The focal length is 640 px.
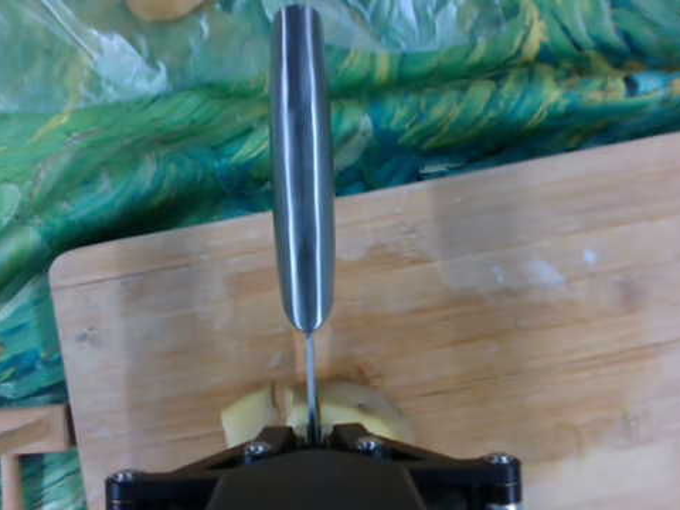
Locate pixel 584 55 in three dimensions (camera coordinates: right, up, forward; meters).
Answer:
(0.121, 0.099, 0.290)

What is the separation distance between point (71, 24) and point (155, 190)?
0.338 ft

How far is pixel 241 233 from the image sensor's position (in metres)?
0.277

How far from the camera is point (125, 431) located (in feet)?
0.886

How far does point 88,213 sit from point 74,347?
0.065 m

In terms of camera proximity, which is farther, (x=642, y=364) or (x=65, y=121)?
(x=65, y=121)

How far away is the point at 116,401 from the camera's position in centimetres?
27.1

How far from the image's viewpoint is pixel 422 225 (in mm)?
276

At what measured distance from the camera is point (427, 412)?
270mm

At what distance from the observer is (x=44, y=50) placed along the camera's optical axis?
0.296 metres

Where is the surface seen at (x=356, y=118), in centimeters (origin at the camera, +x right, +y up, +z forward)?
(0.9, 6.6, 27.4)

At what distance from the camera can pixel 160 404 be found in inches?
10.65

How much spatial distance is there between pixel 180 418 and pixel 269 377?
0.046 meters

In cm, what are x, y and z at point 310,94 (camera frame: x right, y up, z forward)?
(-0.6, 3.7, 13.2)

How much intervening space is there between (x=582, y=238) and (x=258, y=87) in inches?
6.81

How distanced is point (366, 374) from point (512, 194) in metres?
0.110

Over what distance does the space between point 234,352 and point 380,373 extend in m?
0.070

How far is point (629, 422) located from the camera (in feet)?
0.883

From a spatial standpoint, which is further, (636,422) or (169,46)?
(169,46)

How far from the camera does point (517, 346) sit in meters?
0.272
